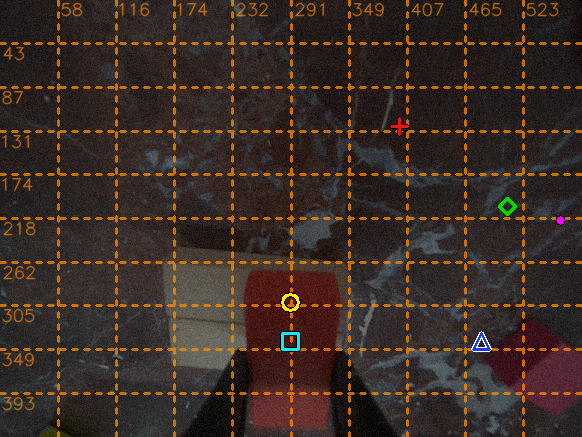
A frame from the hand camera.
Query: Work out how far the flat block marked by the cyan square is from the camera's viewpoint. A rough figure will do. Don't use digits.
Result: Three inches.
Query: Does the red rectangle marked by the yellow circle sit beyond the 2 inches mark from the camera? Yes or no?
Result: Yes.
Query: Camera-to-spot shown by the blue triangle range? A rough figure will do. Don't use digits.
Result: Five inches.
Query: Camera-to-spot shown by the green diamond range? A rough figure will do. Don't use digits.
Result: Four inches.
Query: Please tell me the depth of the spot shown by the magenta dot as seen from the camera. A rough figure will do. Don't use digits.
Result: Four inches.
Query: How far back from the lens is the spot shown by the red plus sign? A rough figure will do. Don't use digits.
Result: Four inches.
